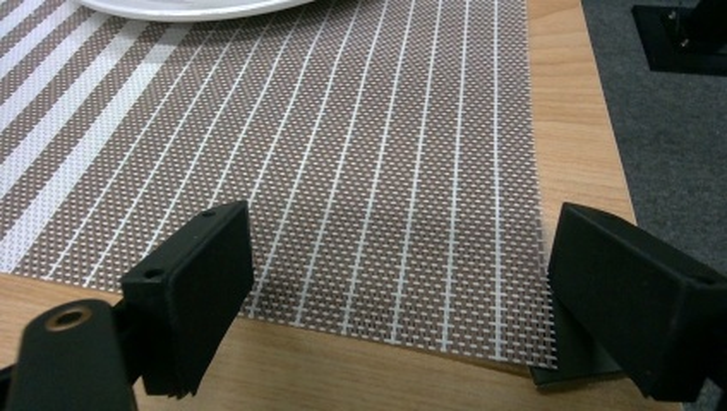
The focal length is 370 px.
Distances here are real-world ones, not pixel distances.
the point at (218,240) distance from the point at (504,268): 7.6 centimeters
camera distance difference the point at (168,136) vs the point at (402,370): 4.6 centimeters
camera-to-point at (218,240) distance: 7.6 centimeters
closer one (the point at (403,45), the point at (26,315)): the point at (26,315)
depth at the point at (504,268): 10.5 centimeters
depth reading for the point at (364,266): 10.8 centimeters
